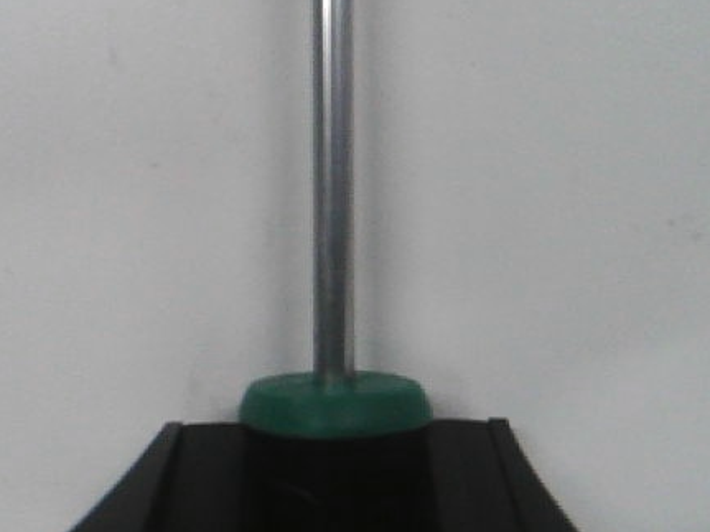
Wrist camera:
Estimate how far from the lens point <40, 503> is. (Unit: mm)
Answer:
128
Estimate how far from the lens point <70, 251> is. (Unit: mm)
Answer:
126
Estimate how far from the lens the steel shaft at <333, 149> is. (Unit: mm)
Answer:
118
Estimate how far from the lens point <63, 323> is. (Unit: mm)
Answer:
127
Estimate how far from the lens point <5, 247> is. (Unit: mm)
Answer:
126
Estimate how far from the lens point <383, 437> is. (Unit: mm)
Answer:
105
